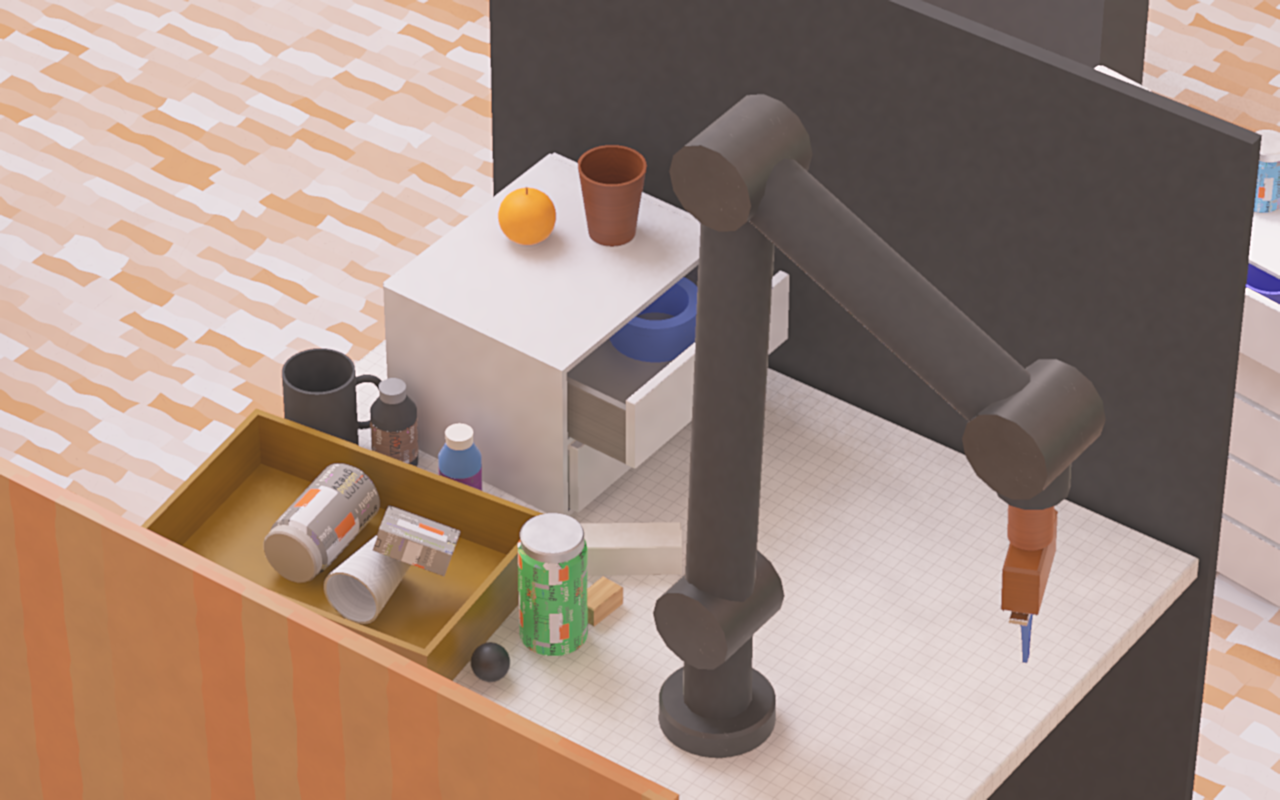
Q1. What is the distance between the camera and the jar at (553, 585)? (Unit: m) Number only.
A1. 5.03

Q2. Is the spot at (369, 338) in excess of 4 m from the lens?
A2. yes

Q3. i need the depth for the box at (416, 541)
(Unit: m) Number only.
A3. 5.09

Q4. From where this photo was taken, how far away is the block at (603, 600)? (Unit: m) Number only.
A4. 5.13

